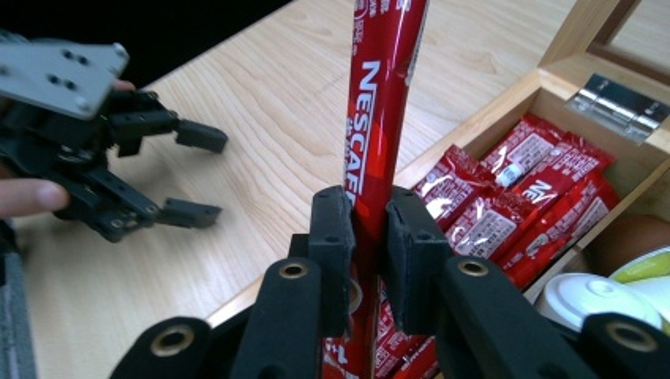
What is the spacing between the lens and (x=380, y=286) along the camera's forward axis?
0.094 metres

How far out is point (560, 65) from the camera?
18.8 centimetres

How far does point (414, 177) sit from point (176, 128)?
0.200 meters

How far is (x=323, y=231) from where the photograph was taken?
0.079 m

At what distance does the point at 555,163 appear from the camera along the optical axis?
180 millimetres

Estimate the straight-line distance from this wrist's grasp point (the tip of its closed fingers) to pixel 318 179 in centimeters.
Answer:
16.2

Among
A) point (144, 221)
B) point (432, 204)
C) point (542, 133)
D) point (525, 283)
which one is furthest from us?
point (144, 221)

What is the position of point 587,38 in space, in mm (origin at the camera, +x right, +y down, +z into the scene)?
(131, -78, 176)

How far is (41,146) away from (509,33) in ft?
1.240

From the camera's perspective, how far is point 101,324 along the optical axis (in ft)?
0.788

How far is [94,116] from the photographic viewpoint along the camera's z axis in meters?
0.200

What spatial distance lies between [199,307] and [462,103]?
0.256 metres

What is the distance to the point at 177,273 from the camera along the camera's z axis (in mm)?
251

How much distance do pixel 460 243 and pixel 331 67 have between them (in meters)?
0.244

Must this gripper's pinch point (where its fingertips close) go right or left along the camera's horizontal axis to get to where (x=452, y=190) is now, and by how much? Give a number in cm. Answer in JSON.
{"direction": "right", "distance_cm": 4.6}

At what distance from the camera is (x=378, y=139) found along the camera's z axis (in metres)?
0.084

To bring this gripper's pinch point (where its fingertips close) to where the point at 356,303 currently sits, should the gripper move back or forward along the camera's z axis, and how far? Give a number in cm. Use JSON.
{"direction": "back", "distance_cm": 2.0}

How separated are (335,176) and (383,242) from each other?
0.181 metres

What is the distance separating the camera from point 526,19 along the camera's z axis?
0.327 m

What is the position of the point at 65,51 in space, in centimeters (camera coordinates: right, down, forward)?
(-15.2, -7.8, 19.3)

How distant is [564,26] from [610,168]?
0.079 m

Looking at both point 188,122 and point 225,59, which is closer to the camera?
point 188,122

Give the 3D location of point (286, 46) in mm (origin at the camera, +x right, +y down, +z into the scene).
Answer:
(-51, -154, 370)

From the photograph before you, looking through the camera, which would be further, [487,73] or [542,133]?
[487,73]

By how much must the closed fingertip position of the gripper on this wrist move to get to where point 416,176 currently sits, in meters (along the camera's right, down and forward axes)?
(0.032, -0.013, 0.059)

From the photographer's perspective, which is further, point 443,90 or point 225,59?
point 225,59

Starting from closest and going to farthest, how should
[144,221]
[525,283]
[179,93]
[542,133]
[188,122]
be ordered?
[525,283] → [542,133] → [144,221] → [188,122] → [179,93]
